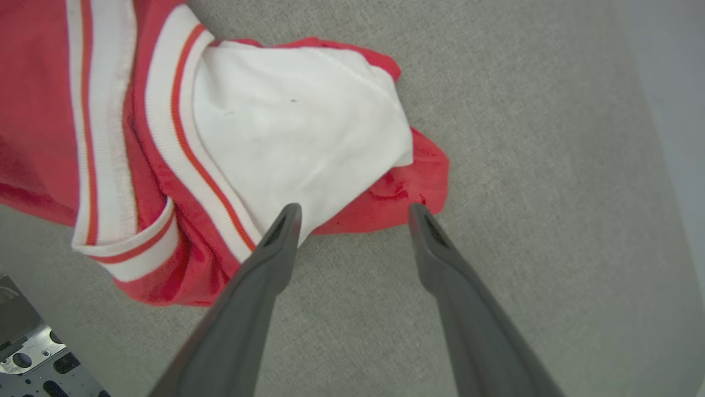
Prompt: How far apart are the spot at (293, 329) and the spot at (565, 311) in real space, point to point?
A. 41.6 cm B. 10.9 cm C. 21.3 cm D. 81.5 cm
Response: C. 21.3 cm

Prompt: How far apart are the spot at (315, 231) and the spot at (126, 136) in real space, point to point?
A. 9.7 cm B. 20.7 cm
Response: A. 9.7 cm

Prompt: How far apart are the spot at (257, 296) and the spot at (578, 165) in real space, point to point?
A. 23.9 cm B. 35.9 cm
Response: A. 23.9 cm

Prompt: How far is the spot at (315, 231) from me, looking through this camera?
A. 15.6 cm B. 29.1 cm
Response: A. 15.6 cm

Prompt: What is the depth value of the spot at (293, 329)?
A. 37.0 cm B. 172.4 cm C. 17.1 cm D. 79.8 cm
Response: C. 17.1 cm

